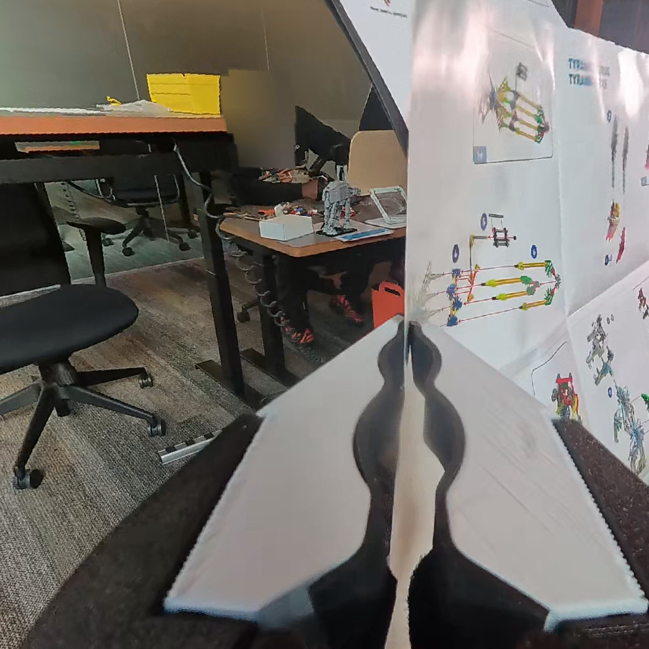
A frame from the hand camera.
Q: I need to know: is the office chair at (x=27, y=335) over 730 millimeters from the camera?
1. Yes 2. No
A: 1. Yes
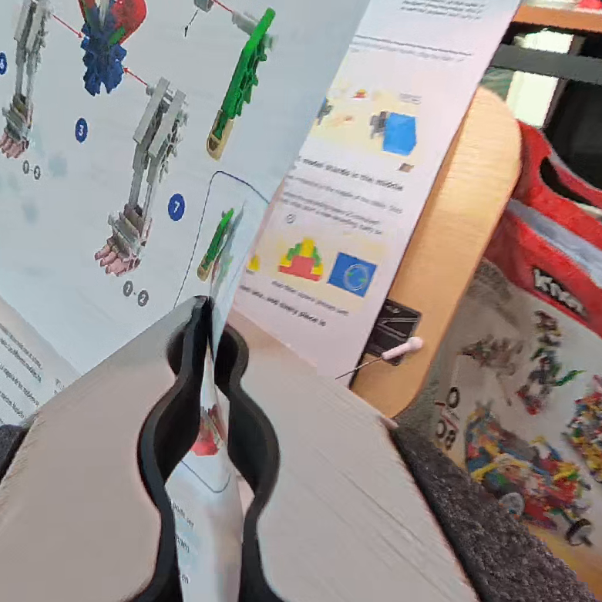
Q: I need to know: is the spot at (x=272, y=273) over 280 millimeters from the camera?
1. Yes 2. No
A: 1. Yes
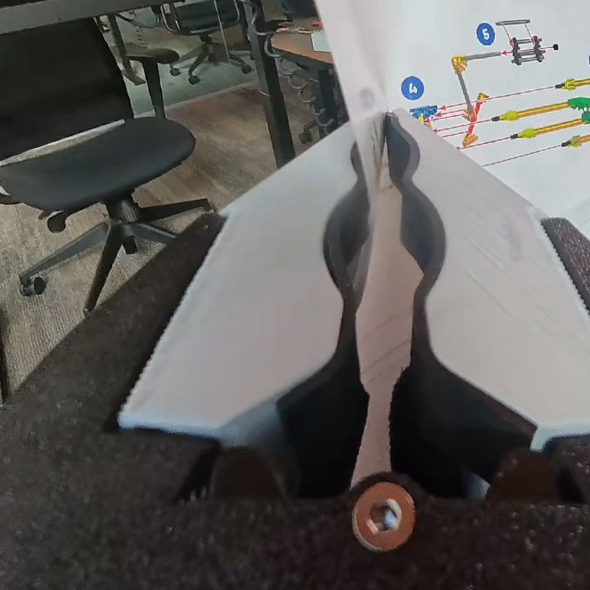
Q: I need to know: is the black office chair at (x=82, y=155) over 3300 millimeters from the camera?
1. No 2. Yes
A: 1. No
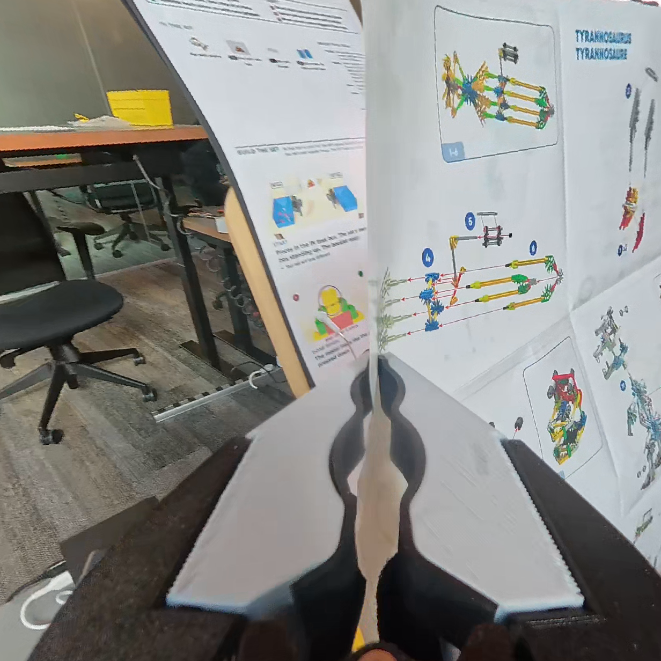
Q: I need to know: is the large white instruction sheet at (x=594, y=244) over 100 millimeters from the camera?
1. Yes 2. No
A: 1. Yes
